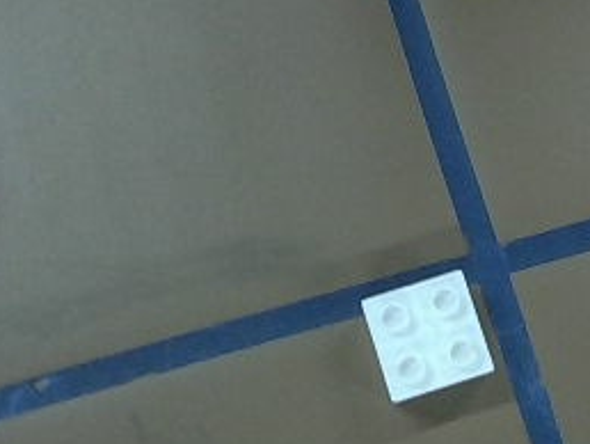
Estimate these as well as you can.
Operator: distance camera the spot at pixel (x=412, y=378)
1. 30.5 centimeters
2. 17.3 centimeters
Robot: 1.
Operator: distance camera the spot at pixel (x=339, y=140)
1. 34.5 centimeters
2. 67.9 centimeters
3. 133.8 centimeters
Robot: 1.
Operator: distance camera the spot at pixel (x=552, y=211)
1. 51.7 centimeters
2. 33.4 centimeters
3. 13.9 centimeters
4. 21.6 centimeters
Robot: 2.
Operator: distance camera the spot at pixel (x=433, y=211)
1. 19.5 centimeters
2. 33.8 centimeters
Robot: 2.
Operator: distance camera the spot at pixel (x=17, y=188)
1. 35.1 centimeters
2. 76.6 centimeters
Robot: 1.
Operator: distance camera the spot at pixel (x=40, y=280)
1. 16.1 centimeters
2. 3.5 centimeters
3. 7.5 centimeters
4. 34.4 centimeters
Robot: 4.
